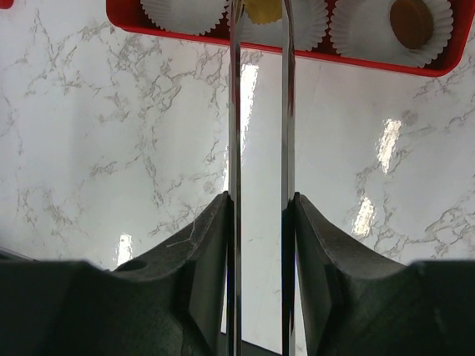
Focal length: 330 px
the dark brown chocolate at (411, 22) lateral side: right
the paper cup lateral position vs fingertips: 3.5 cm right
tool tip to the tan-orange chocolate at (263, 0): 9.8 cm
depth reading for the paper cup: 25.0 cm
